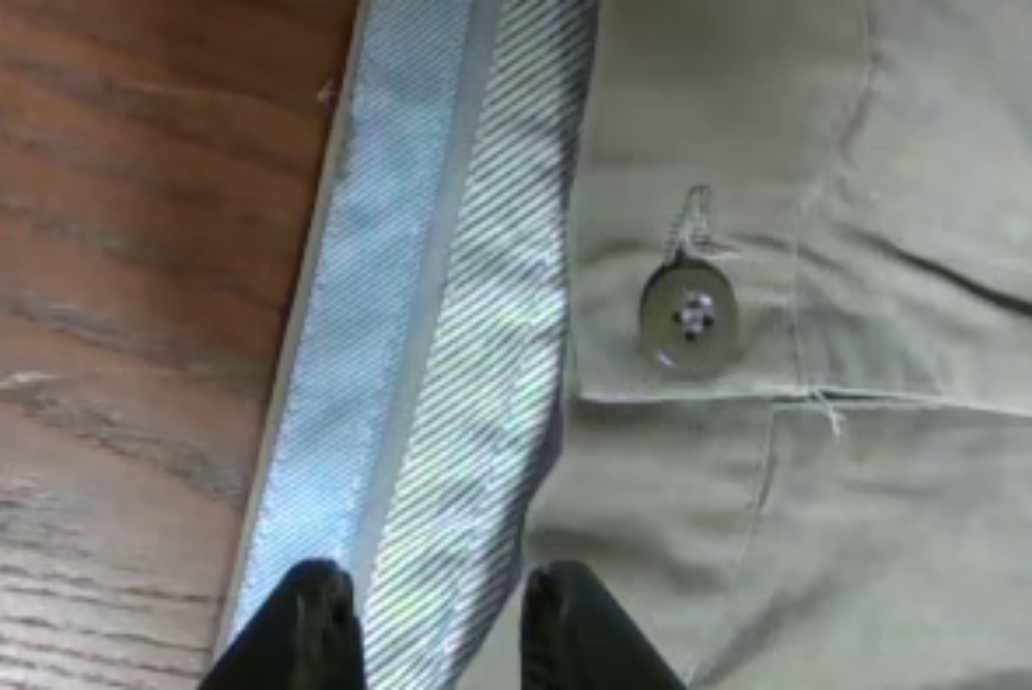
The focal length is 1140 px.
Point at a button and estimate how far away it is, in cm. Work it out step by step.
Position in the image: (690, 309)
Endpoints: (689, 260), (689, 376)
Apparent size = 376 - 260 = 116 px
Actual size ≈ 1.8 cm
Distance = focal length · actual size / apparent size = 1140 · 1.8 / 116 = 17.7 cm
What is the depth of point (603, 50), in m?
0.174
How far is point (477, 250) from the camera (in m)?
0.170
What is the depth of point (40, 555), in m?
0.164
